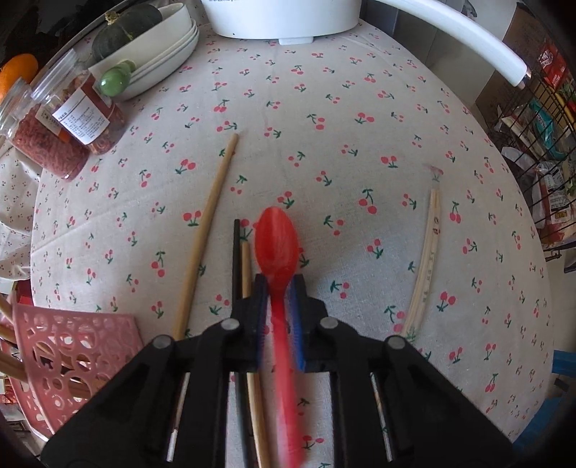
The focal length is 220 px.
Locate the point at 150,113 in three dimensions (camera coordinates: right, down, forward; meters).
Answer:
(-0.136, -0.119, 0.184)

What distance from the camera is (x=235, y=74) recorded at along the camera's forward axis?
188mm

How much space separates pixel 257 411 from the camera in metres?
0.100

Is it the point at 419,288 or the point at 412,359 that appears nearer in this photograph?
the point at 412,359

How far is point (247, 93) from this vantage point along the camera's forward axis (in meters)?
0.177

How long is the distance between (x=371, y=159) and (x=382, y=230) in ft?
0.178

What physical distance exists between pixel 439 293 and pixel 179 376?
0.499 ft

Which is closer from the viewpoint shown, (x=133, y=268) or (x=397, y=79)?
(x=133, y=268)

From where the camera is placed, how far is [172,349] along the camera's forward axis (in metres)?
0.065

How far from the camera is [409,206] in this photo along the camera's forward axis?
0.134 meters

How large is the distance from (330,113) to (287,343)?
170 mm

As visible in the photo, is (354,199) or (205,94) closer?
(354,199)

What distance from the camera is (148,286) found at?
5.26 inches

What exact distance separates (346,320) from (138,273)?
14.5 cm

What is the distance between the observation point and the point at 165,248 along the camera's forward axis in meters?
0.140

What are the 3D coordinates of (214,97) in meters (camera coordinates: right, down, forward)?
(-0.061, -0.122, 0.179)

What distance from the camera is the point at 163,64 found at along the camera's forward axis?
0.171 m

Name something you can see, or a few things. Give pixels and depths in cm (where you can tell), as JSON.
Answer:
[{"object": "longer wooden chopstick", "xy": [204, 233], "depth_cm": 13.8}, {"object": "black chopstick", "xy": [237, 259], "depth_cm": 13.2}, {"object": "pink perforated basket", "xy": [68, 356]}, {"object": "red plastic spoon", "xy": [277, 241], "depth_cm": 12.5}, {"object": "cherry-print tablecloth", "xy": [324, 108], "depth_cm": 16.5}]
